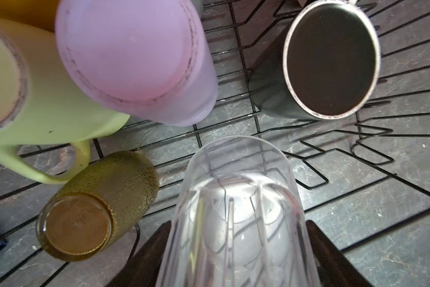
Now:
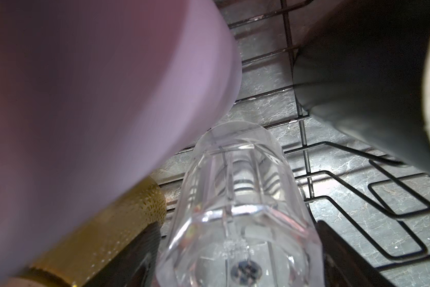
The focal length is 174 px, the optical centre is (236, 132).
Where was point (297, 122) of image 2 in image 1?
[254, 119]
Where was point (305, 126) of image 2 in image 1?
[258, 121]
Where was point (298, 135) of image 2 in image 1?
[255, 128]
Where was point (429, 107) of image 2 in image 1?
[285, 79]
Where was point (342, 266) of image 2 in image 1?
on the gripper
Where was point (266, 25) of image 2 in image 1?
[230, 56]
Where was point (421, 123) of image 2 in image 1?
[285, 86]
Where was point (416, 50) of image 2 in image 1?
[279, 60]
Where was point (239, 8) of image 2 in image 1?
[212, 46]
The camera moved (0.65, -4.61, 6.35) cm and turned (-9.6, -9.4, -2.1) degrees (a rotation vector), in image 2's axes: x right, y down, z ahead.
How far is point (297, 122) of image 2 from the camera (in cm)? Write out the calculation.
Same point in image 1: (254, 119)
Lens distortion: small
Corrected for the turn = (254, 119) rotated by (9.6, 9.4, 2.1) degrees = (286, 89)
Disparity in y = 89 − 122 = -33 px
Pixels from centre = 89 − 132 = -43 px
Depth = (focal length × move down − pixels from centre × move ahead) / disparity = (174 × (-4.61) − (-43) × 6.35) / (-33) = (-802.14 − (-273.05)) / (-33) = -529.09 / (-33) = 16.0 cm
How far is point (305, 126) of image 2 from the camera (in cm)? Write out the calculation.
Same point in image 1: (258, 121)
Lens distortion: small
Corrected for the turn = (258, 121) rotated by (9.6, 9.4, 2.1) degrees = (290, 92)
Disparity in y = 92 − 126 = -34 px
Pixels from centre = 92 − 132 = -40 px
Depth = (focal length × move down − pixels from centre × move ahead) / disparity = (174 × (-4.61) − (-40) × 6.35) / (-34) = (-802.14 − (-254)) / (-34) = -548.14 / (-34) = 16.1 cm
